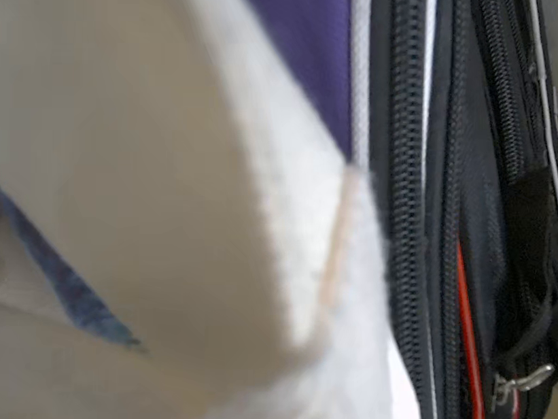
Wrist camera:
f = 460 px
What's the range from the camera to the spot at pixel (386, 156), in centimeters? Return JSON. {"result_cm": 10.4}
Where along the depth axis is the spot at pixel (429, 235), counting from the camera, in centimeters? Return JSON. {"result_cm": 11.3}
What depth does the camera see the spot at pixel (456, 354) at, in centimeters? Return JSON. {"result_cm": 12.7}
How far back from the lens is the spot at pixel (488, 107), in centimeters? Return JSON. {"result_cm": 16.6}
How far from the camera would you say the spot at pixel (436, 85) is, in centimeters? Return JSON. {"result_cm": 11.1}
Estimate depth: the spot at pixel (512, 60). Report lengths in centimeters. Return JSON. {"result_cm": 18.4}
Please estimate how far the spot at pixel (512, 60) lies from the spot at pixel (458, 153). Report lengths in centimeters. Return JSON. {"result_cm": 9.2}
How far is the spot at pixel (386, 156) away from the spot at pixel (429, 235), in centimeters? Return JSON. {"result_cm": 2.4}
